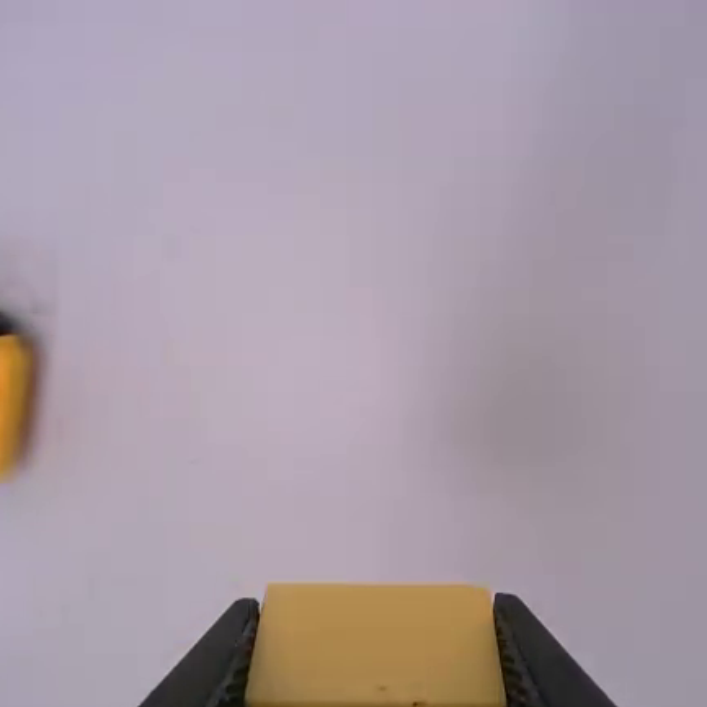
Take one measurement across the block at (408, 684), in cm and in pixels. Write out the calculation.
Real span ≈ 3.0 cm
Endpoints: (249, 684), (502, 684)
Span in pixels = 502 - 249 = 253 px
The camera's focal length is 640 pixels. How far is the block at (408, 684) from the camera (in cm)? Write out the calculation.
Distance = focal length · real span / span in pixels = 640 · 3.0 / 253 = 7.6 cm
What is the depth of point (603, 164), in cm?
17.3
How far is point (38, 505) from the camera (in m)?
0.239
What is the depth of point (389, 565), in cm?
21.3
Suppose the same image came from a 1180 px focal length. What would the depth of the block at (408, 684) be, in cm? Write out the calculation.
Distance = focal length · real span / span in pixels = 1180 · 3.0 / 253 = 14.0 cm
